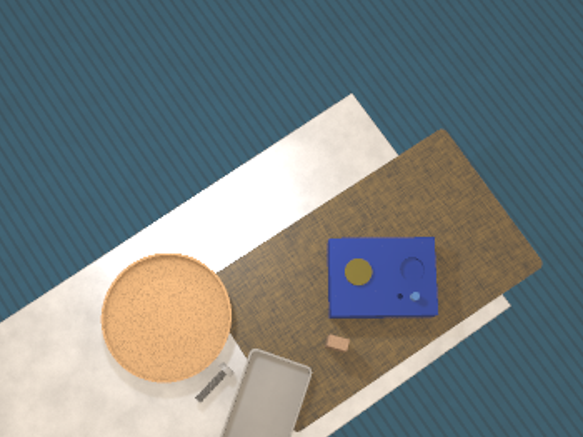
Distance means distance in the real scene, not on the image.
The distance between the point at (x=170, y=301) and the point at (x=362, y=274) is 0.36m.
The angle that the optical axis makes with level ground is 76 deg.
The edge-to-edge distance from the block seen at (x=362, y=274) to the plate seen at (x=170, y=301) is 0.18m.
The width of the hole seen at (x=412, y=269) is 0.04m.
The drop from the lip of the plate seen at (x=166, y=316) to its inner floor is 0.03m.
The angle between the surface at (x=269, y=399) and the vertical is 90 deg.
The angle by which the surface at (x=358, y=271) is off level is 1 deg.
